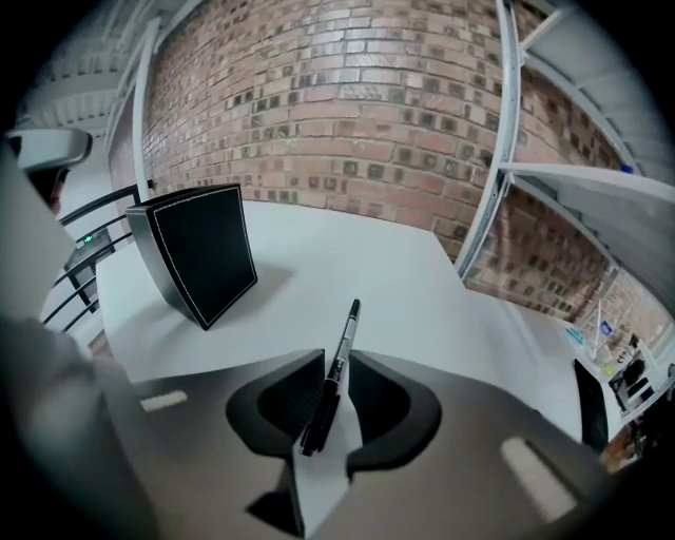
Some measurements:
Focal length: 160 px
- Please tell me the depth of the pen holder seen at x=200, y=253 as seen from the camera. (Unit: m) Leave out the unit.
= 0.129
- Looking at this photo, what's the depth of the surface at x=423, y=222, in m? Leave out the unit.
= 0.468
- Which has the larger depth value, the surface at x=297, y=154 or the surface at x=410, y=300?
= surface at x=297, y=154
